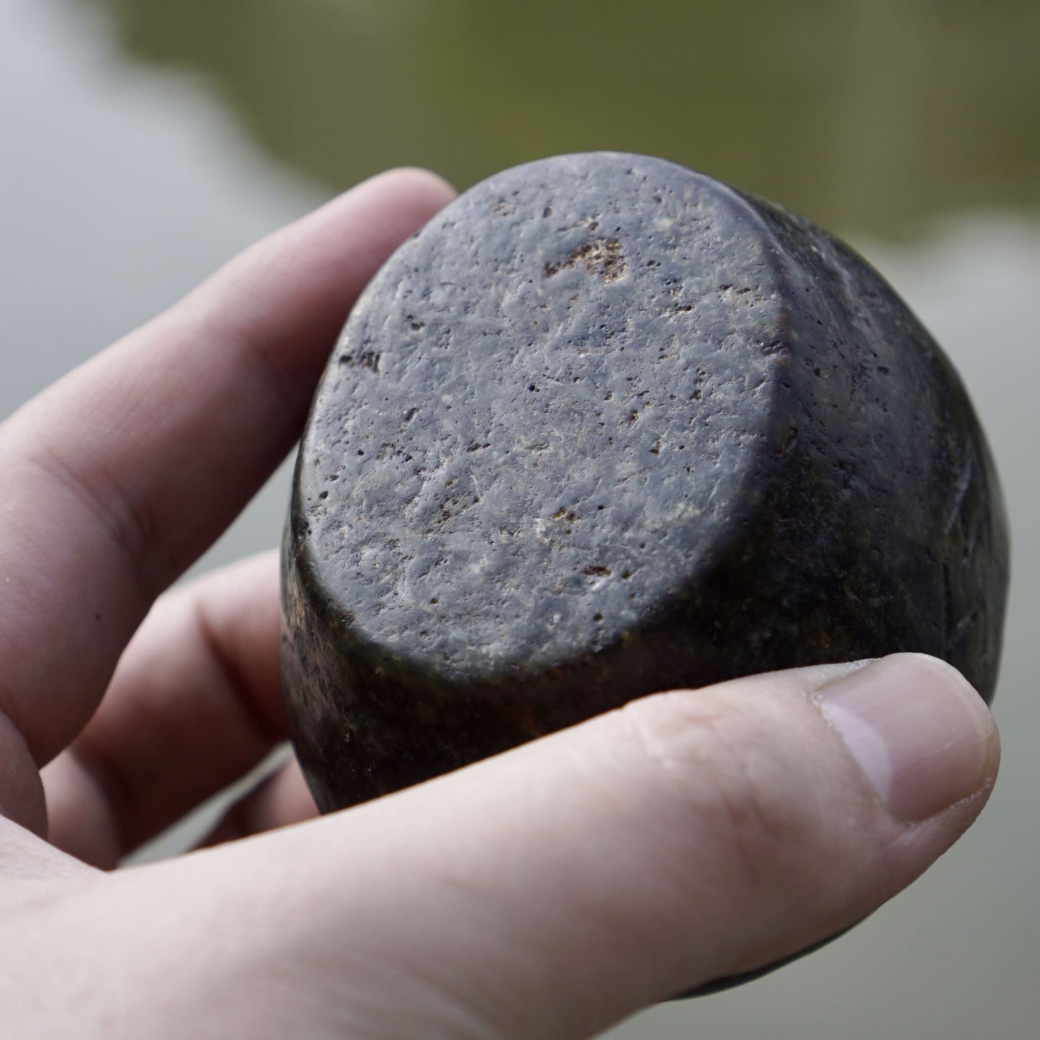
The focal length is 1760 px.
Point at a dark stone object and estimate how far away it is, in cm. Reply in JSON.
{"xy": [621, 476], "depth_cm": 18.1}
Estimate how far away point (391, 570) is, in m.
0.19
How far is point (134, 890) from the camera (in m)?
0.16
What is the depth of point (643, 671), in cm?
17.3
